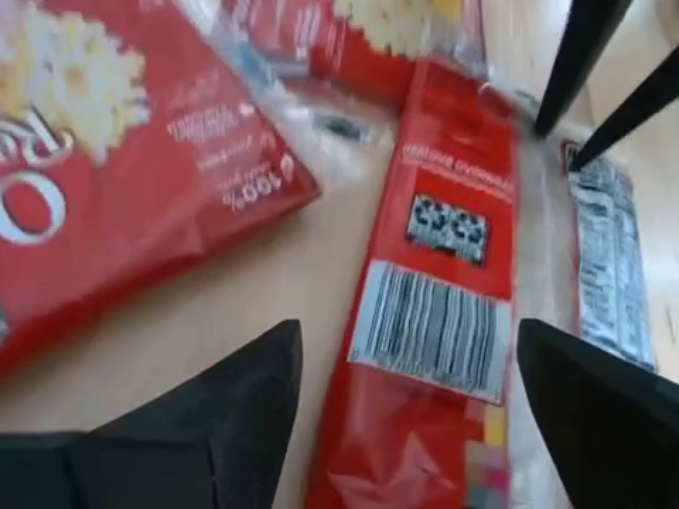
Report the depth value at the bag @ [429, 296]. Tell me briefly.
Looking through the camera, the bag @ [429, 296] is about 11.9cm away.

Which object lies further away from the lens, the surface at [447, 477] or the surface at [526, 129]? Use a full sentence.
Between the surface at [447, 477] and the surface at [526, 129], the greater distance from the camera belongs to the surface at [526, 129].

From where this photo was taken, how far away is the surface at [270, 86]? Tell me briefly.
The depth of the surface at [270, 86] is 15.2cm.

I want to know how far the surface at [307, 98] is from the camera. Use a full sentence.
From where the picture was taken, the surface at [307, 98] is about 15.5cm away.

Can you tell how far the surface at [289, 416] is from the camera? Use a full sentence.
From the viewpoint of this photo, the surface at [289, 416] is 9.4cm away.

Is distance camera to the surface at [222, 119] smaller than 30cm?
Yes.

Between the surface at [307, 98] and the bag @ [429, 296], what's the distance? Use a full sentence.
The 3D distance between the surface at [307, 98] and the bag @ [429, 296] comes to 8.1cm.

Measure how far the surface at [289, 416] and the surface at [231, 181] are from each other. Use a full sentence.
The 3D distance between the surface at [289, 416] and the surface at [231, 181] comes to 6.1cm.

